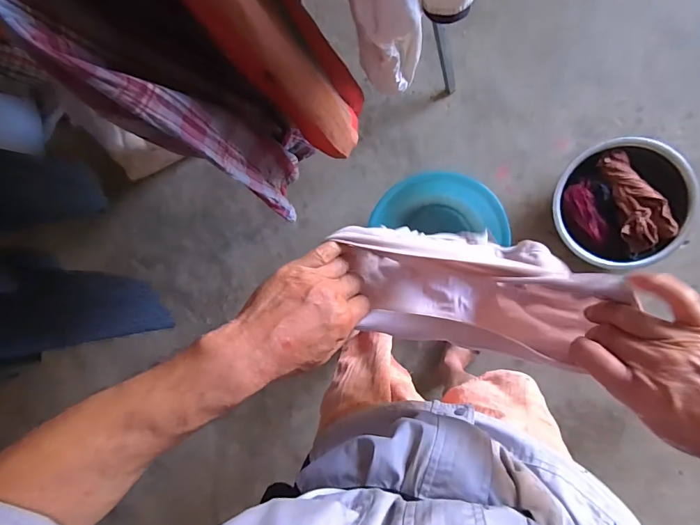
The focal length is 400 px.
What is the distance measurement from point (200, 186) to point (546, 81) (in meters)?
1.154

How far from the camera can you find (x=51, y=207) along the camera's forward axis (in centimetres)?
109.0

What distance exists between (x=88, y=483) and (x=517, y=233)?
3.852ft

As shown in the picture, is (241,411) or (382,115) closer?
(382,115)

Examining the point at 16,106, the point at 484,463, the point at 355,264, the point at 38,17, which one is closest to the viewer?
the point at 38,17

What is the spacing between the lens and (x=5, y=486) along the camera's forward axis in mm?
268

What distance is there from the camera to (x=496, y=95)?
122.3cm

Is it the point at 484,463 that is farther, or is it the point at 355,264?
the point at 355,264

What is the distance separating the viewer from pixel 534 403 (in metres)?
0.690

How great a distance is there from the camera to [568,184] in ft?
3.631

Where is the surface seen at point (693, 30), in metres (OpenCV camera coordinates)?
(1.011, -0.682, 1.190)

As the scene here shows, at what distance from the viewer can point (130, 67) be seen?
0.322 metres

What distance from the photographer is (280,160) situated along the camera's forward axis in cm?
58.1

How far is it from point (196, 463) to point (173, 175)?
103.5cm

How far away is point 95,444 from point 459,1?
0.473m

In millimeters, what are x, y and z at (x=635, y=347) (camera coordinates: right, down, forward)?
(209, 63, 296)

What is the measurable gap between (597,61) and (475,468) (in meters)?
1.285

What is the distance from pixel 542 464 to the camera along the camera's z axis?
16.94 inches

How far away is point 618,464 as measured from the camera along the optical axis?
3.734 feet

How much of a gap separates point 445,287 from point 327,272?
10.87 inches

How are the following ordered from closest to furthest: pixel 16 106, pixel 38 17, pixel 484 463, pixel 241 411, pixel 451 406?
pixel 38 17
pixel 484 463
pixel 451 406
pixel 16 106
pixel 241 411

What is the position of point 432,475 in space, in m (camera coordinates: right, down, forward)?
(0.071, 0.183, 0.347)

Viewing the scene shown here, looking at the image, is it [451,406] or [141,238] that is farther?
[141,238]
